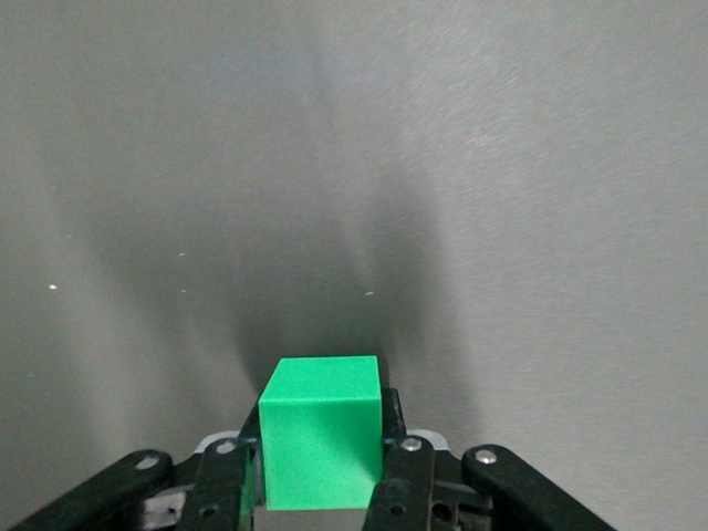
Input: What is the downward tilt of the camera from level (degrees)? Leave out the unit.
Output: 80
